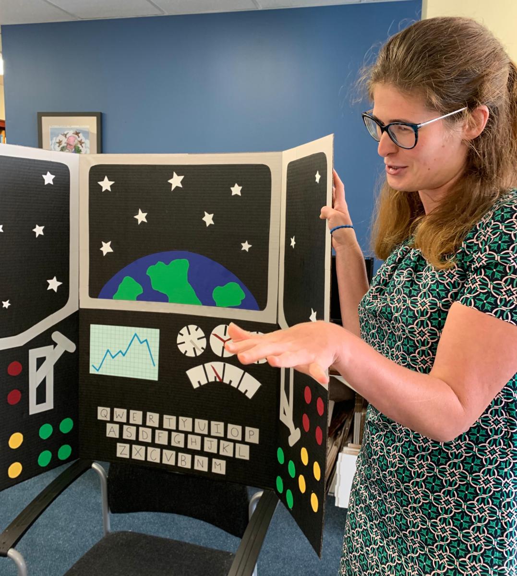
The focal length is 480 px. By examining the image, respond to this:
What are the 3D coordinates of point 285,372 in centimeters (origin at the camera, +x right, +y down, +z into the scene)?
(6, 19, 109)

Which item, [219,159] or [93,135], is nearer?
[219,159]

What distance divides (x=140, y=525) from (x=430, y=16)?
2497 mm

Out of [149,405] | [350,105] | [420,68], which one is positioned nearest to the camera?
[420,68]

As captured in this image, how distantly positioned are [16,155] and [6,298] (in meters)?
0.33

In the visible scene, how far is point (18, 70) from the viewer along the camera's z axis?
11.4 feet

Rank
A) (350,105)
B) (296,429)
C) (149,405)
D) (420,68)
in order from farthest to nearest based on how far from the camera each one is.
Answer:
(350,105) > (149,405) > (296,429) > (420,68)

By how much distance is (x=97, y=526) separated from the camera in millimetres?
2121

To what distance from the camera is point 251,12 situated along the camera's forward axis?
299cm

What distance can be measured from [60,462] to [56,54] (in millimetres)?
3117

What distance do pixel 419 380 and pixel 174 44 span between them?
3169 millimetres

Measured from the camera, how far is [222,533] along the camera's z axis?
6.97 feet

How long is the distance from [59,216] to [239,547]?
0.88 m

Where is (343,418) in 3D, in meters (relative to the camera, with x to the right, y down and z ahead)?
(0.44, 0.68, 2.48)

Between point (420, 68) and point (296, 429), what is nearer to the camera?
point (420, 68)

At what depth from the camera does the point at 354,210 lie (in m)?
3.01

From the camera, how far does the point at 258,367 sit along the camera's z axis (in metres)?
1.14

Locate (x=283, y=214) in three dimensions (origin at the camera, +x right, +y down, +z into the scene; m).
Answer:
(0.06, -0.16, 1.07)

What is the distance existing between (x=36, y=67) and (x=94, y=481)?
2.85 meters

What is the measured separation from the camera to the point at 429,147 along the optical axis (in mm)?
724

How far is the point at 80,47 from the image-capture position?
131 inches

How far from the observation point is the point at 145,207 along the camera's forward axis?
1.19 meters

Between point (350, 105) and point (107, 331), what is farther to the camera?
point (350, 105)
